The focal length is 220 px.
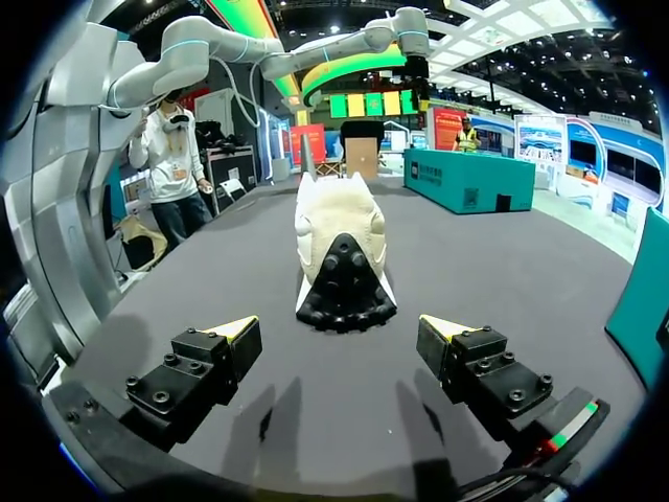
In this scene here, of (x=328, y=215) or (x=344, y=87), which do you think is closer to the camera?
(x=328, y=215)

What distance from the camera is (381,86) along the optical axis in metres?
5.330

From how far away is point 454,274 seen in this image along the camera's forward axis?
0.804 ft

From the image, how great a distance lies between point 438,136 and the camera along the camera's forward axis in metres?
5.742

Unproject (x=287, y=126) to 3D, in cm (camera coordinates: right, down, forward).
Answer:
(-160.0, -356.0, 612.2)

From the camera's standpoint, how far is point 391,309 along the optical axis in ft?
0.619

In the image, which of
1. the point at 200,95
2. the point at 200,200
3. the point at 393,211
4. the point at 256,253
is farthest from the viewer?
the point at 200,95

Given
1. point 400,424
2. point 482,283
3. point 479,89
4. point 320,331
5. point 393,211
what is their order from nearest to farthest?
point 400,424 < point 320,331 < point 482,283 < point 393,211 < point 479,89

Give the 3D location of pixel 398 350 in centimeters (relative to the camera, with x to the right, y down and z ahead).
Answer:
(4.7, 8.7, 15.6)

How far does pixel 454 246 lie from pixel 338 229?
0.237 meters

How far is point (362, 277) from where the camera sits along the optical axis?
0.533 feet

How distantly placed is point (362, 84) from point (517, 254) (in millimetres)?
6878

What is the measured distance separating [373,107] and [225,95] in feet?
13.107

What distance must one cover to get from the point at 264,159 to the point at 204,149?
14.981 ft

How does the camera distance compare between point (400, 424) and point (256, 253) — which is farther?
point (256, 253)

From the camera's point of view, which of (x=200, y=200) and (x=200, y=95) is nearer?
(x=200, y=200)

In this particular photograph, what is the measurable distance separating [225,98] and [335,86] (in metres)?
3.274

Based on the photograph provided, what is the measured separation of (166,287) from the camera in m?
0.246

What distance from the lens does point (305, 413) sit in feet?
0.361

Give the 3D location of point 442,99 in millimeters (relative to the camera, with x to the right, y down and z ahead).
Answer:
(3372, -4600, 5613)

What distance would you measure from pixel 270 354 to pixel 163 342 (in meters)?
0.122

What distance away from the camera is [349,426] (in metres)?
0.101

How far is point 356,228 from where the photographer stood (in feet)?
0.522
